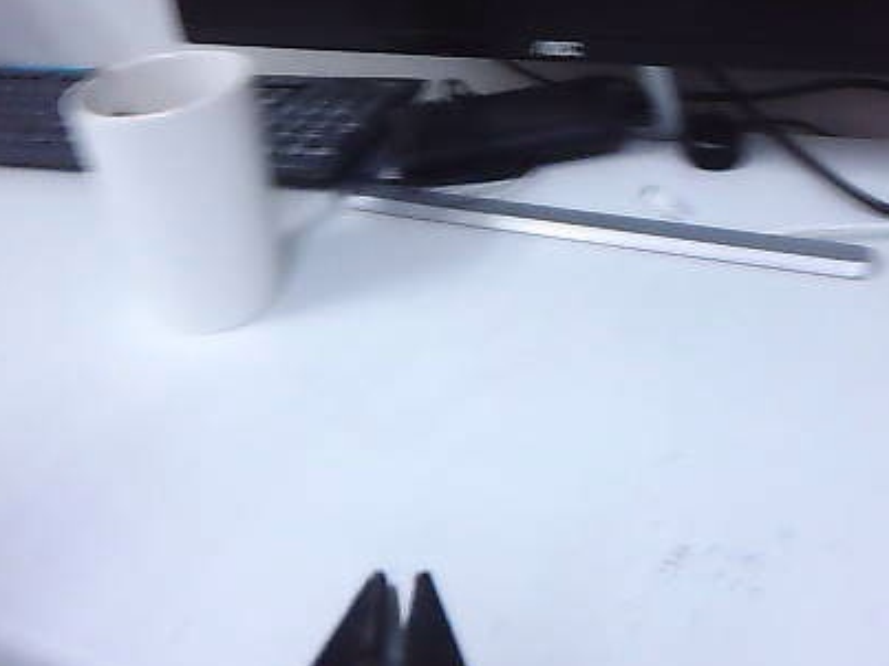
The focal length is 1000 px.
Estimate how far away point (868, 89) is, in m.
0.630
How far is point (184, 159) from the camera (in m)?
0.458
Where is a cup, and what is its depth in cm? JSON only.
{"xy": [166, 135], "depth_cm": 44.9}
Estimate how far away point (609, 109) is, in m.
0.623
